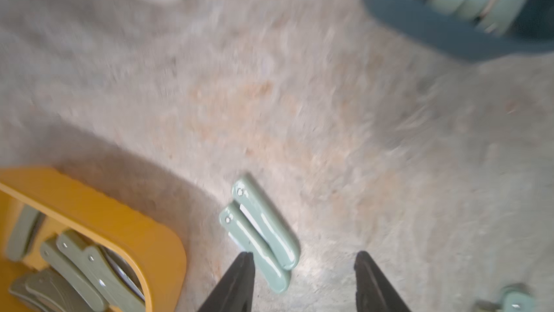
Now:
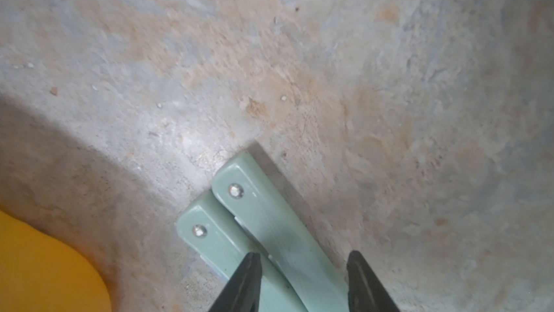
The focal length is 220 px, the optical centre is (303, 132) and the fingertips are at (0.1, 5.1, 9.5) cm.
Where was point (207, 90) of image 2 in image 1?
[230, 147]
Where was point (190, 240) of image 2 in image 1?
[224, 224]
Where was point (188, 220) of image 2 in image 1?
[223, 214]
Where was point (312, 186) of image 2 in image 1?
[275, 183]
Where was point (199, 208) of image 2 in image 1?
[227, 209]
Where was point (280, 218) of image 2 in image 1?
[261, 207]
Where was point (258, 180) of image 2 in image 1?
[249, 188]
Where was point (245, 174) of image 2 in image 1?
[244, 184]
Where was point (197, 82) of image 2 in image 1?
[226, 145]
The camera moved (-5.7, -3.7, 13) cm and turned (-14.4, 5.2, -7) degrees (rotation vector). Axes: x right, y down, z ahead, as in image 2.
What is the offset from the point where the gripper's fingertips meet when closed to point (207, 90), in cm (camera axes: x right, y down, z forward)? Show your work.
Same point in image 1: (230, 147)
Lens distortion: small, but non-square pixels can throw off triangulation
Estimated depth ≈ 9.4 cm
Right of the camera = (x - centre x) * depth / focal length = (207 - 303) * 9.4 / 220 = -4.1 cm
Down from the camera = (y - centre y) * depth / focal length = (90 - 132) * 9.4 / 220 = -1.8 cm
From the fingertips = (right, down, depth) - fingertips = (-4.1, -1.8, 9.4) - (0.1, 5.1, 9.5) = (-4.2, -6.9, -0.1) cm
Would closing now pinch that exact spot? no
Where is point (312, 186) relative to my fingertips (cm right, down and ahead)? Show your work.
Same point in image 1: (275, 183)
Lens distortion: small
Without the rotation = (275, 183) rotated by (14.4, -5.2, 7) degrees = (253, 122)
Disparity in y = 122 - 186 = -64 px
Pixels from centre = 122 - 132 = -10 px
Depth = (focal length * move down - pixels from centre * move ahead) / disparity = (220 * (-3.7) - (-10) * 13) / (-64) = (-814 - (-130)) / (-64) = -684 / (-64) = 10.7 cm
Right of the camera ≈ 0.4 cm
Down from the camera ≈ 2.4 cm
From the fingertips = (right, down, depth) - fingertips = (0.4, 2.4, 10.7) - (0.1, 5.1, 9.5) = (0.3, -2.7, 1.2) cm
Would closing now pinch that exact spot? no
